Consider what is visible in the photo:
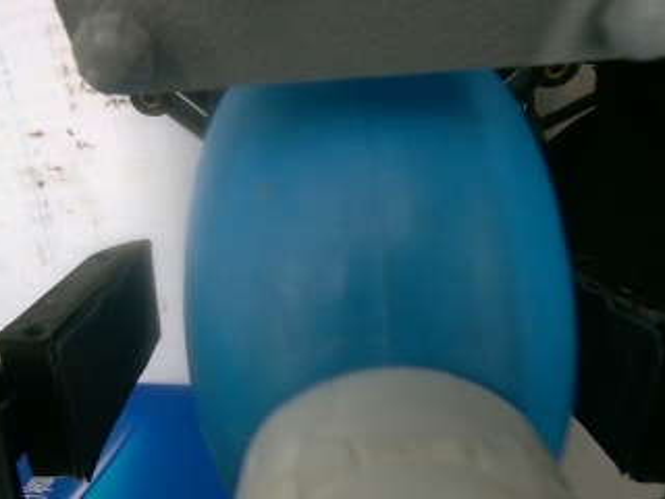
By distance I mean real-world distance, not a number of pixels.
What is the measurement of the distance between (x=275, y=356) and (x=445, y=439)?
25mm

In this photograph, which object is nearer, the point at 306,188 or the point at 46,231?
the point at 306,188

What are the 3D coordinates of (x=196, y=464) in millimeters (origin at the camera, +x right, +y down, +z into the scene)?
(-78, 123, 250)

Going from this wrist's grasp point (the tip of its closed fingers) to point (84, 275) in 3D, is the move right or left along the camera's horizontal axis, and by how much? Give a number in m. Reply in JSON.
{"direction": "left", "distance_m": 0.047}

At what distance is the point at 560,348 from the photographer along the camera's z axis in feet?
0.22

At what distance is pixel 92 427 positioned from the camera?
0.07 meters

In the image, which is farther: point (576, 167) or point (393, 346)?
point (576, 167)

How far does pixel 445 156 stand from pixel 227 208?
0.04 meters

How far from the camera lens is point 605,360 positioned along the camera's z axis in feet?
0.26

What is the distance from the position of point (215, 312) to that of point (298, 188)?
0.03m

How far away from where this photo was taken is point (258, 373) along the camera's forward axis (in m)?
0.07

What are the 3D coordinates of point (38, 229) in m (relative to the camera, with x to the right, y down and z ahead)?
(-0.199, -0.013, 0.287)

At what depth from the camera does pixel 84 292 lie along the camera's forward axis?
0.253 feet

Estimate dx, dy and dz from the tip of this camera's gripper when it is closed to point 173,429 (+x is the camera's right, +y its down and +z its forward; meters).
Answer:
(-0.100, 0.107, 0.163)

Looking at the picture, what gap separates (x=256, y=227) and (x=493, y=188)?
36 mm

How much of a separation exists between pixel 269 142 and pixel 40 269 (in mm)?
302

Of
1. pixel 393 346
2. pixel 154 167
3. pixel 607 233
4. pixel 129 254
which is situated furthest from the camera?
pixel 607 233

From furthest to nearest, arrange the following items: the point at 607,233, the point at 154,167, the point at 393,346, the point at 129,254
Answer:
the point at 607,233, the point at 154,167, the point at 129,254, the point at 393,346

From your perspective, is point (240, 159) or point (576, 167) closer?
point (240, 159)

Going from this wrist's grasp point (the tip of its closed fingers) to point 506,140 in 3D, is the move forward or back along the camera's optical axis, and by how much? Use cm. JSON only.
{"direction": "back", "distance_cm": 3.4}

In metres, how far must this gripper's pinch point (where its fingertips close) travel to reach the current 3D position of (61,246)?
0.26

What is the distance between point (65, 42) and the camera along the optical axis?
25.0 cm

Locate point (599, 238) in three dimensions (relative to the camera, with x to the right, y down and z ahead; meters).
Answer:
(0.221, -0.009, 0.396)

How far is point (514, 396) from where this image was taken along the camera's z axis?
63 millimetres

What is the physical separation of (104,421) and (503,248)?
0.07 meters

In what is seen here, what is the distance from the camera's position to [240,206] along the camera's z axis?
2.93 inches

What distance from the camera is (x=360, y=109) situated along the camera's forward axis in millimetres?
62
